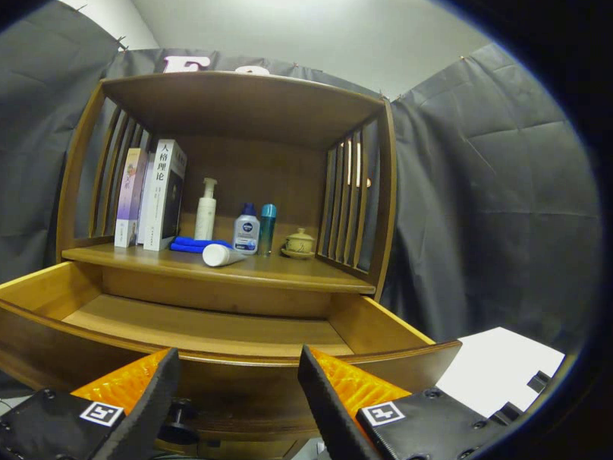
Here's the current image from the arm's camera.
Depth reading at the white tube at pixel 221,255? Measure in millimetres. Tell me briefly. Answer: About 357 millimetres.
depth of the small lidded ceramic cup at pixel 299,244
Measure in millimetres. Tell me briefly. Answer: Maybe 612 millimetres.
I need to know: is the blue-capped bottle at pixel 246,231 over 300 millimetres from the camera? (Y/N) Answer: Y
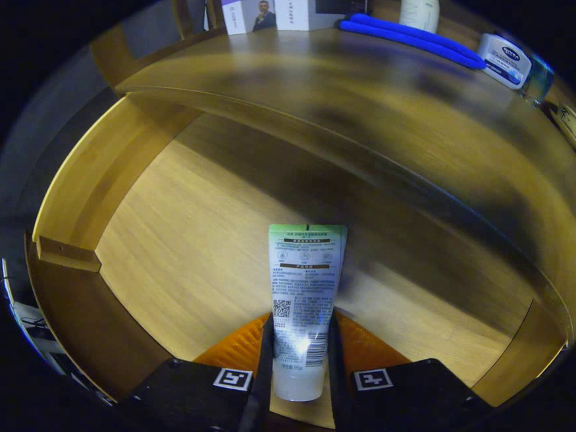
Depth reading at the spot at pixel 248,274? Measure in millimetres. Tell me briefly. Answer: About 163 millimetres.
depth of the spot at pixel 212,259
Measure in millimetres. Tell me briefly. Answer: Maybe 170 millimetres.
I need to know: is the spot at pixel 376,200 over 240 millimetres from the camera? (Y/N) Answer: N
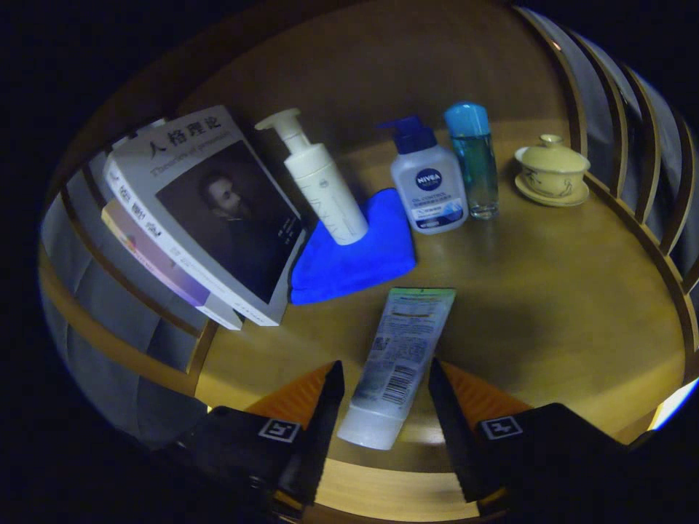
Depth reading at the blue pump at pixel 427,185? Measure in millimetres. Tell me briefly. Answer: About 186 millimetres.
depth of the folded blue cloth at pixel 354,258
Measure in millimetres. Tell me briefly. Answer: Maybe 224 millimetres.
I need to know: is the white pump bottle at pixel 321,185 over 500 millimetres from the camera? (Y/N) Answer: N
